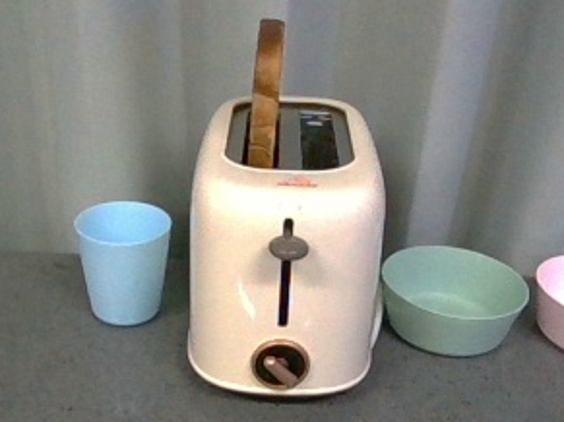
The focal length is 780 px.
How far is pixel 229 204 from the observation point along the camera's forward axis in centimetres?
48.5

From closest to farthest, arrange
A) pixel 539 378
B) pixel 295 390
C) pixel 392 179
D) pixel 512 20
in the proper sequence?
pixel 295 390, pixel 539 378, pixel 512 20, pixel 392 179

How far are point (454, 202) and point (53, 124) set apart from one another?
370 mm

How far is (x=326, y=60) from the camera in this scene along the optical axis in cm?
69.9

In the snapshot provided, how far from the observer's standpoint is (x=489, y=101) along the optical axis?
69.4cm

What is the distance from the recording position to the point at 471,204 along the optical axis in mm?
743

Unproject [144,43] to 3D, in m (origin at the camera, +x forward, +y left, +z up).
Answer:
(0.671, 0.117, 0.140)

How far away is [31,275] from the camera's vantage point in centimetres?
69.8

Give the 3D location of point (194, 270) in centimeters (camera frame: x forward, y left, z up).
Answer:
(52.0, 5.9, -4.0)

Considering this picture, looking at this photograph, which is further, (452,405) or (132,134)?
(132,134)

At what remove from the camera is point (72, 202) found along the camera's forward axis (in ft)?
2.370

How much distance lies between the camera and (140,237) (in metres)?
0.661

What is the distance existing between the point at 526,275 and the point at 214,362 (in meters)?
0.353

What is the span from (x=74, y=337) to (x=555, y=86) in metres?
0.445

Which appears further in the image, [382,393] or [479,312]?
[479,312]

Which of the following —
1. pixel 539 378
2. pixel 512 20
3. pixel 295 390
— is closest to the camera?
pixel 295 390

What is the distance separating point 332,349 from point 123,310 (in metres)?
0.192

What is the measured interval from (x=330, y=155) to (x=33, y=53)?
0.289 m

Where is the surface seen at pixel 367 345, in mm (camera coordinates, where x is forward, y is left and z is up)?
(549, -60, -96)

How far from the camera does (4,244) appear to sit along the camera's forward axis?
75.6 cm

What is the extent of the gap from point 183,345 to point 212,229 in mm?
154

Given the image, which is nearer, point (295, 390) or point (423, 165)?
point (295, 390)

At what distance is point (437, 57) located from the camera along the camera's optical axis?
25.81 inches
